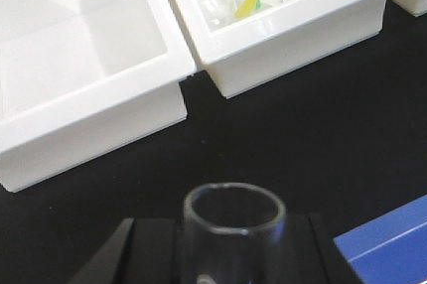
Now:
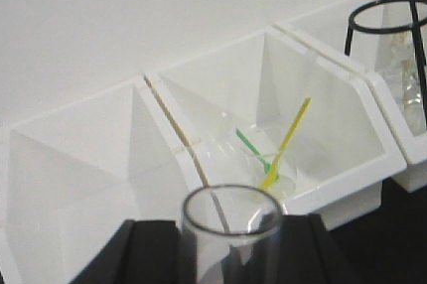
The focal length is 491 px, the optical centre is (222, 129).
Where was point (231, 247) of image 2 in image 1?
moved
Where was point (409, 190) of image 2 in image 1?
[416, 13]
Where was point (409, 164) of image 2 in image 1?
out of view
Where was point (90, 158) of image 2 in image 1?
out of view
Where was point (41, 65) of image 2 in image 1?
out of view
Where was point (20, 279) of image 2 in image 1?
out of view
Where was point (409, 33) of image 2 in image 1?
out of view
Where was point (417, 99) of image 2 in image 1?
out of view
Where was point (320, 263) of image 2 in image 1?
on the gripper
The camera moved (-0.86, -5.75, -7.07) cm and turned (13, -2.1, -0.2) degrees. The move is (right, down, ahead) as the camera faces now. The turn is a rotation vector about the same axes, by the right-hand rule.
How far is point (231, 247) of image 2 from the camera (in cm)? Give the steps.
Match in image 1: it moved, so can't triangulate
Estimated depth ≈ 9.2 cm
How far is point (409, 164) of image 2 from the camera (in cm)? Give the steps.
Match in image 1: out of view, so can't triangulate
Estimated depth ≈ 40.7 cm
